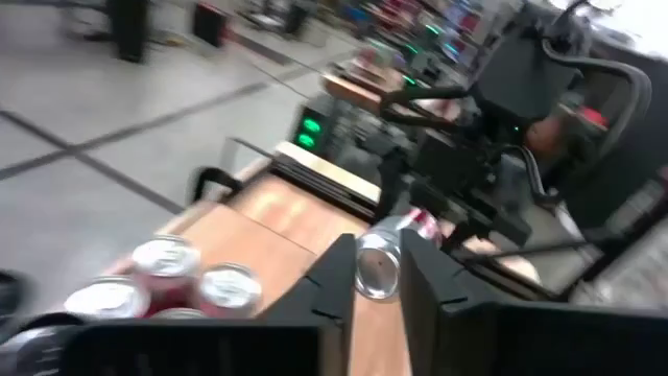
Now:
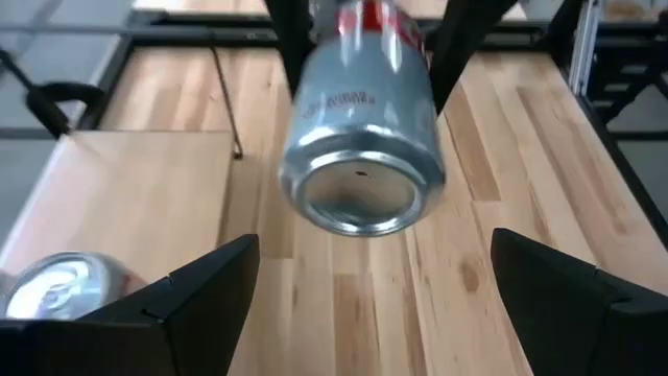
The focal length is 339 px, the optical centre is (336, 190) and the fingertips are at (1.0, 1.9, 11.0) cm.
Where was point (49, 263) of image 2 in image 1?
[225, 265]
